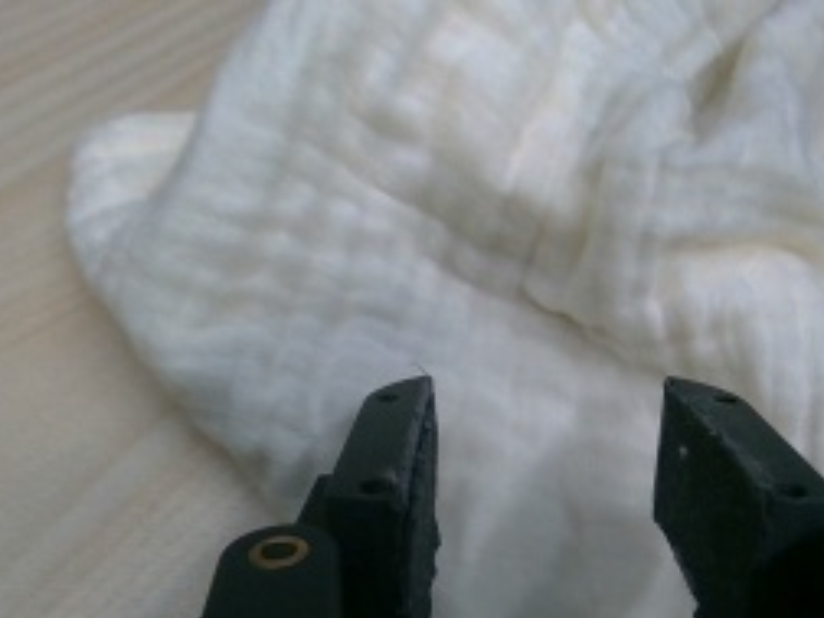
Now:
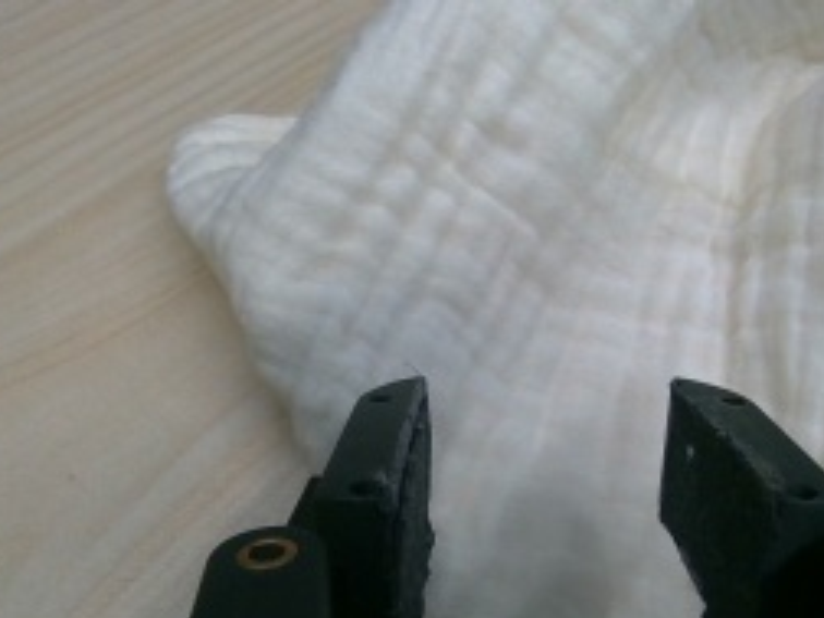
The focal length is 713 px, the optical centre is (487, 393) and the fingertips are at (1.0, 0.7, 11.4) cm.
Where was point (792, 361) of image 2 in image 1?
[764, 373]
